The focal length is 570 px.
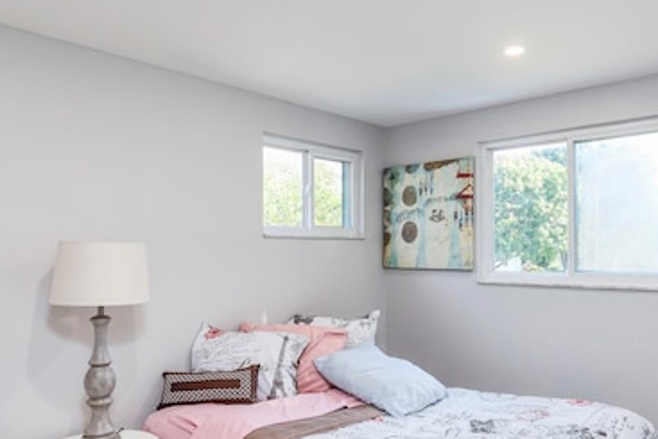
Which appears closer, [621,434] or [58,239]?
[621,434]

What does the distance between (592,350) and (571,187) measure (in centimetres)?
104

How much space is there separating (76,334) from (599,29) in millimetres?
2921

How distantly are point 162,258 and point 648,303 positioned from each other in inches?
110

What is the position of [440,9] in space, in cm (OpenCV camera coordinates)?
(49, -90, 245)

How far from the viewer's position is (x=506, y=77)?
3335 millimetres

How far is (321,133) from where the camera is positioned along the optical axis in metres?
4.18

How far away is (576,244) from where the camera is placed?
11.6 ft

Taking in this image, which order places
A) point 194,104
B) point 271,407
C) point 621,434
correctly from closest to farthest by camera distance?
1. point 621,434
2. point 271,407
3. point 194,104

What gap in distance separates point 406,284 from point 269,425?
211cm

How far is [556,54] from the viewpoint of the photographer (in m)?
2.92

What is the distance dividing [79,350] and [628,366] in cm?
303

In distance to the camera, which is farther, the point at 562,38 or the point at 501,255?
the point at 501,255

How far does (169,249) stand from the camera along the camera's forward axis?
129 inches

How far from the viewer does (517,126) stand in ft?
12.5

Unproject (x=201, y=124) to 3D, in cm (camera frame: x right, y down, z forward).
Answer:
(-75, -56, 348)

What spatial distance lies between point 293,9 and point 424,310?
2.58 meters

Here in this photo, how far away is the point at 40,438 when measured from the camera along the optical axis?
2.76 metres

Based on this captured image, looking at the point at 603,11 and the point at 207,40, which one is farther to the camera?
the point at 207,40

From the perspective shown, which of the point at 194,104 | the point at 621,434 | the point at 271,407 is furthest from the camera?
the point at 194,104

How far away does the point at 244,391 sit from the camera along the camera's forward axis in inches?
117

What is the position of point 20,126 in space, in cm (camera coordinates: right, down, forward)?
(-143, -43, 280)

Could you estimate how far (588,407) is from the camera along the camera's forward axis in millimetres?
2657
